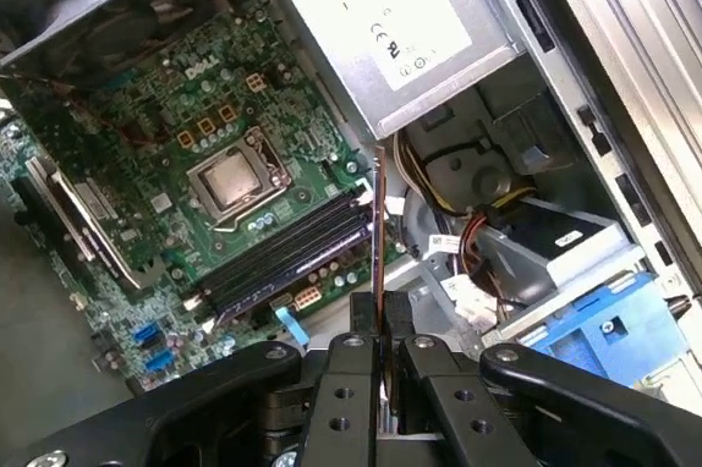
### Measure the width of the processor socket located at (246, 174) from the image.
About 6.8 cm, judging by the image.

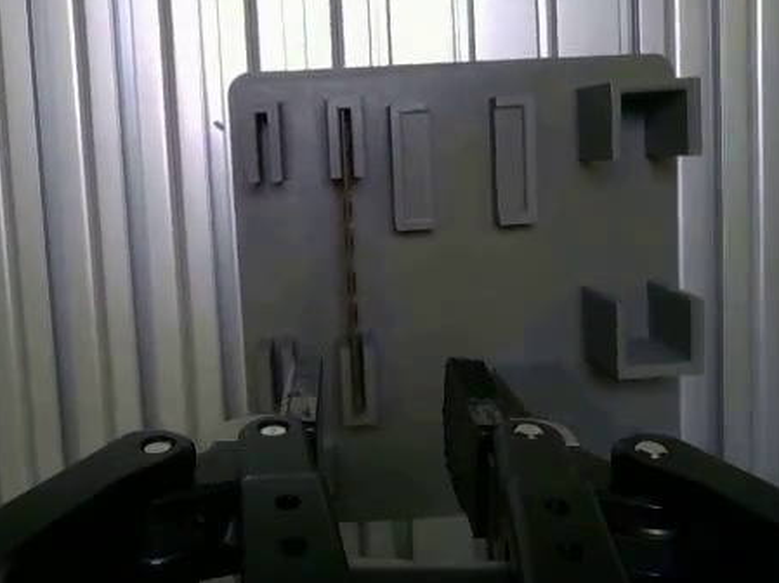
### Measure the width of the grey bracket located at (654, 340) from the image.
About 5.0 cm, judging by the image.

